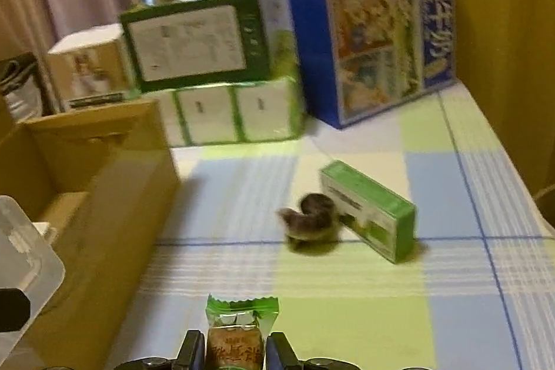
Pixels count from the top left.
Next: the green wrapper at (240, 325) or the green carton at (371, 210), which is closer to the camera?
green wrapper
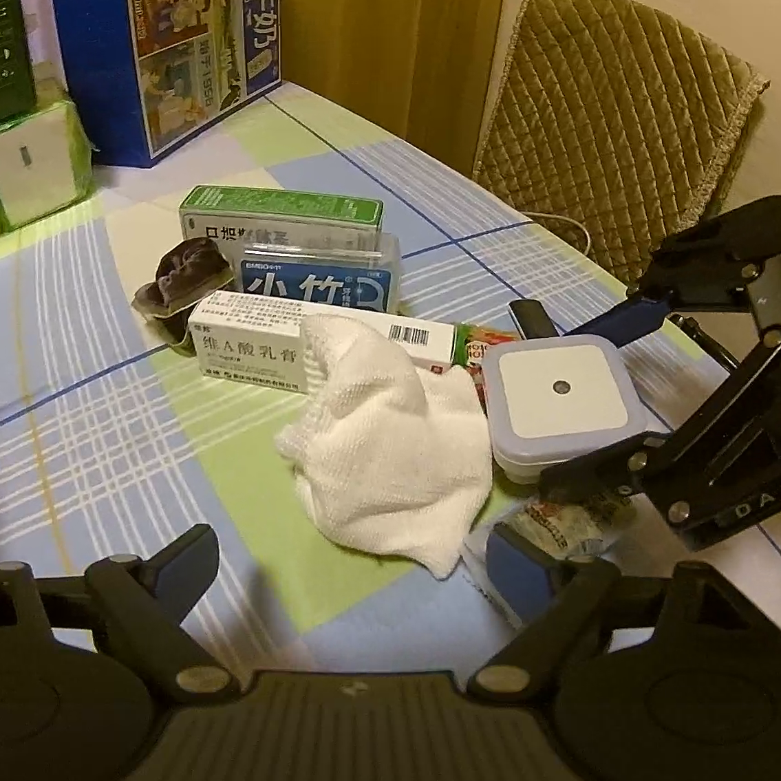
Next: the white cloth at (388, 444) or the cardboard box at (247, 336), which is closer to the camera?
white cloth
